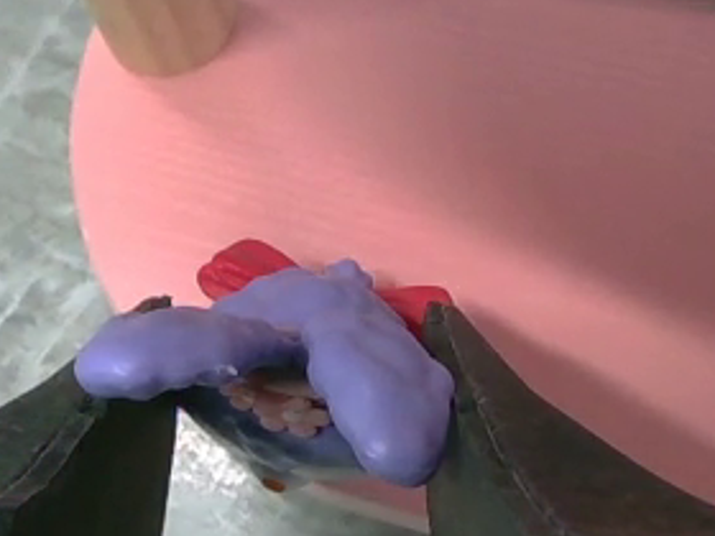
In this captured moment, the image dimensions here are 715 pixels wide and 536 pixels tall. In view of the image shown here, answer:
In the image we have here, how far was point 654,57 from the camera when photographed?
0.693 ft

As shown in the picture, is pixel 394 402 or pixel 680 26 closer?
pixel 394 402

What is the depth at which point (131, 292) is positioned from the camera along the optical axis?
0.653 feet

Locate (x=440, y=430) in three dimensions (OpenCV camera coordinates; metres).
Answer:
(0.008, 0.016, 0.103)

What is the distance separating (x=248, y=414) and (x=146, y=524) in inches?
0.84

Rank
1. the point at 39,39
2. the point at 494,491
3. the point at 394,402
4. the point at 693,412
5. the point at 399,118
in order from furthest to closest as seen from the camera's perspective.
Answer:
the point at 39,39
the point at 399,118
the point at 693,412
the point at 394,402
the point at 494,491

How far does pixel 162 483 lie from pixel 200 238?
8.3 centimetres

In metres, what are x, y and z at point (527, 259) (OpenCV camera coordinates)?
(0.033, -0.002, 0.196)

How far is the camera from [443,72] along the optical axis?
213mm

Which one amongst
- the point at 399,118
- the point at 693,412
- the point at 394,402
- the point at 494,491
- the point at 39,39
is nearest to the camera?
the point at 494,491

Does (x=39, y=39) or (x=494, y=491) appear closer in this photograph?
(x=494, y=491)

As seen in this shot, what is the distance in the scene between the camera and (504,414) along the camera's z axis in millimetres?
101

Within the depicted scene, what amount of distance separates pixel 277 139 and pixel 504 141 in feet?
0.155

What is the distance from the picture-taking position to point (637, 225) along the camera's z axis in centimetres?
19.7

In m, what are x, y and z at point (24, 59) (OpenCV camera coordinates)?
(-0.087, -0.054, 0.257)

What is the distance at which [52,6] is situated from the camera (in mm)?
264

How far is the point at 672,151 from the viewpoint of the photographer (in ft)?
0.665

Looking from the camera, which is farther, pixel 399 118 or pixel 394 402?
pixel 399 118

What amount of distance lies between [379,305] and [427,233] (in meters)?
0.068

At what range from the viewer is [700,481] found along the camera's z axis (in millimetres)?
178

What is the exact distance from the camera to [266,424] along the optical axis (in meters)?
0.134

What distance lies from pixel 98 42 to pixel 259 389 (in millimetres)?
120

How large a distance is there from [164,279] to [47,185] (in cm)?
6.1
